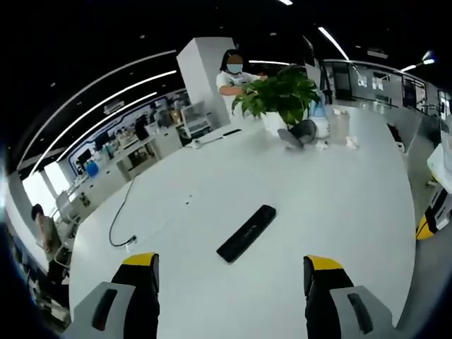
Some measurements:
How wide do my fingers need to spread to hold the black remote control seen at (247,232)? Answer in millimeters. Looks like 40 millimeters.
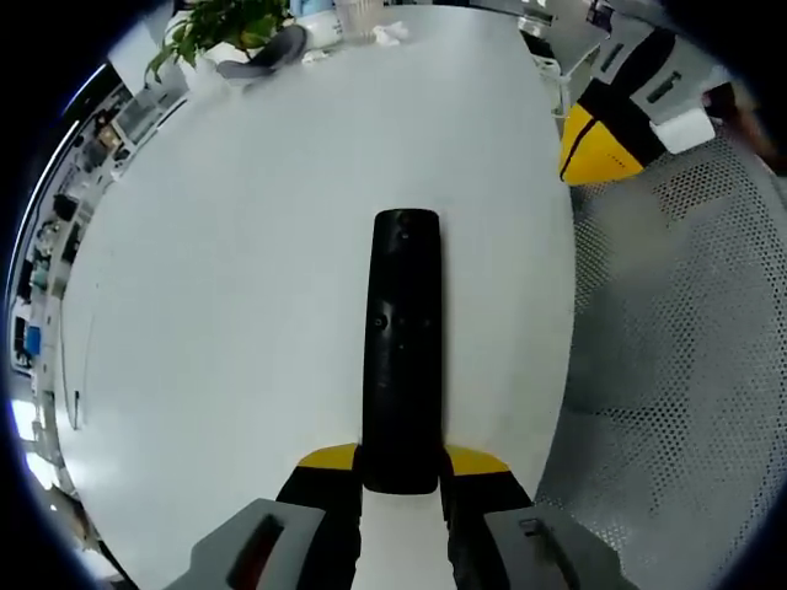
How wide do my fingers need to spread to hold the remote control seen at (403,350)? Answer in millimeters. Looks like 34 millimeters.
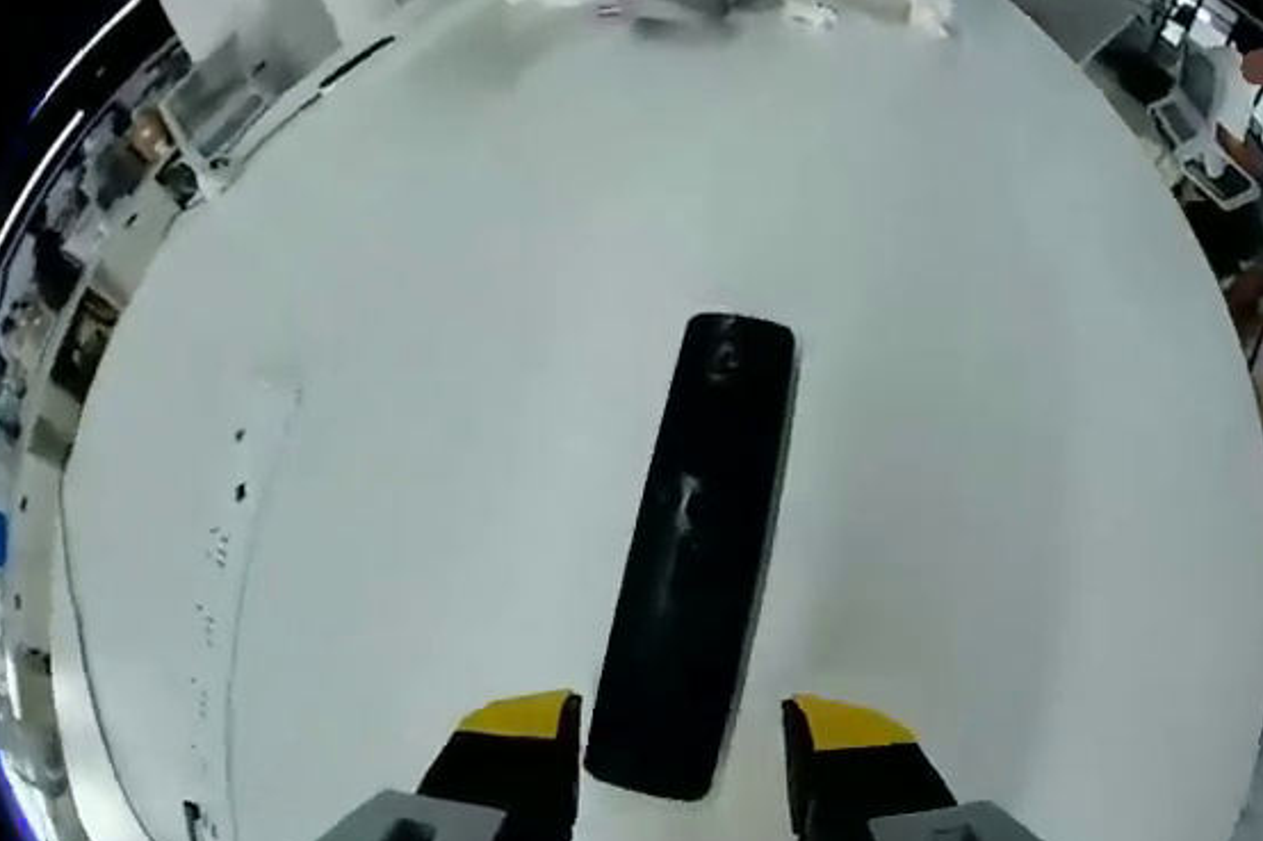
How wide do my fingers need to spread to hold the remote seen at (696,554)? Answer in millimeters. Looks like 41 millimeters.
